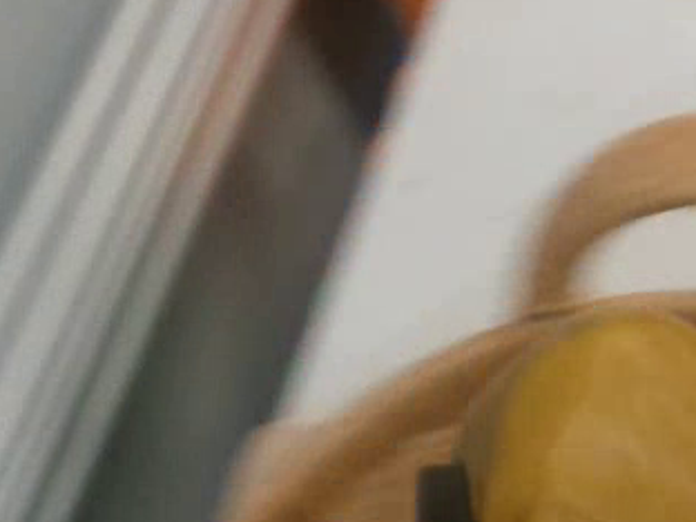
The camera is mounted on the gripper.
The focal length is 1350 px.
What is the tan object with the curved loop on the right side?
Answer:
It looks like a tan basket or similar container with a curved handle.
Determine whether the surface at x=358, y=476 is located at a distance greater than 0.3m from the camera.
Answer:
Yes.
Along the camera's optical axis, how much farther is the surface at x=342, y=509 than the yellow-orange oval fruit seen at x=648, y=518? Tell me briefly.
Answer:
That's about 0.22m.
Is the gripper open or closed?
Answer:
It can't be told from this photo, because the gripper's jaws aren't clearly in view.
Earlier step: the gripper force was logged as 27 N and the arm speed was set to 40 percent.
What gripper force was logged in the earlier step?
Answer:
The gripper force was logged as 27 N.
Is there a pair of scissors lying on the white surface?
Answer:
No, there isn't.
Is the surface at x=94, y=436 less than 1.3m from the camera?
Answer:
Yes.
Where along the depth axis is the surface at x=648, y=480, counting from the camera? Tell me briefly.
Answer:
Estimated at 0.15m.
